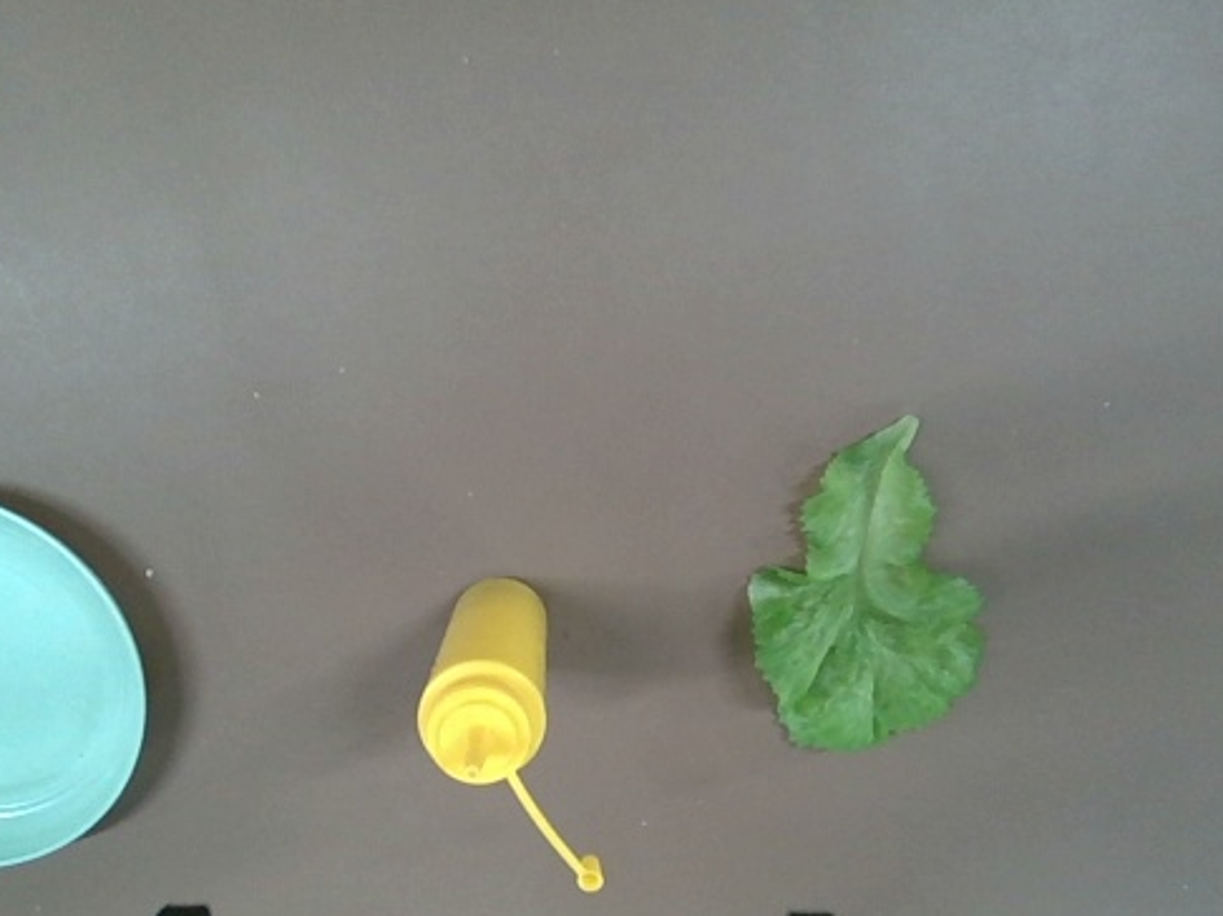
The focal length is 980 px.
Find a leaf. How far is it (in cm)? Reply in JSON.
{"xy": [871, 640], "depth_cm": 49.0}
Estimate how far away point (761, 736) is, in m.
0.513
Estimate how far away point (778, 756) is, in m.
0.516
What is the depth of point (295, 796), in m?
0.517
